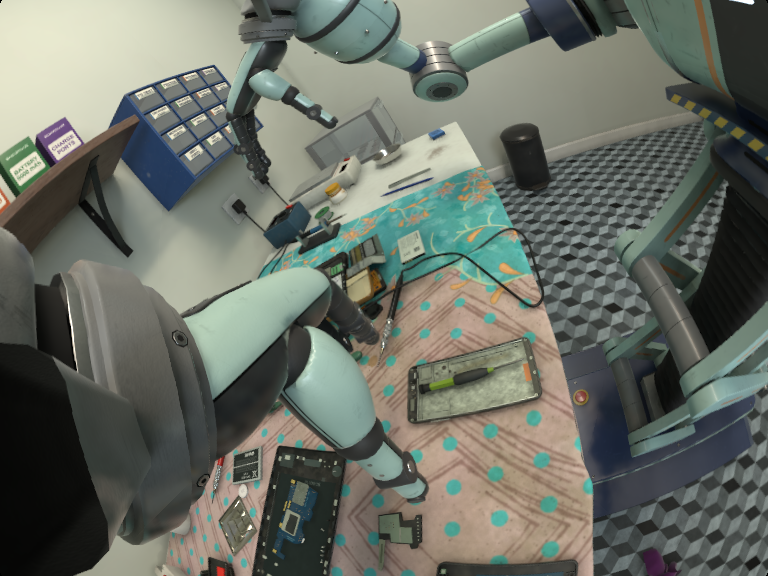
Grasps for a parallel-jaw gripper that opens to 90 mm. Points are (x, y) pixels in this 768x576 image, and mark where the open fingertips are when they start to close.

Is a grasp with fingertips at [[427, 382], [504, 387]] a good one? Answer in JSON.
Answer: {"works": false, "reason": "slips"}

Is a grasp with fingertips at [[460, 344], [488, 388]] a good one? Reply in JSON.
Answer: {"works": true}

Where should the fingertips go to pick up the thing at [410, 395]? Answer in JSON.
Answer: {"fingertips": [[462, 425], [464, 349]]}

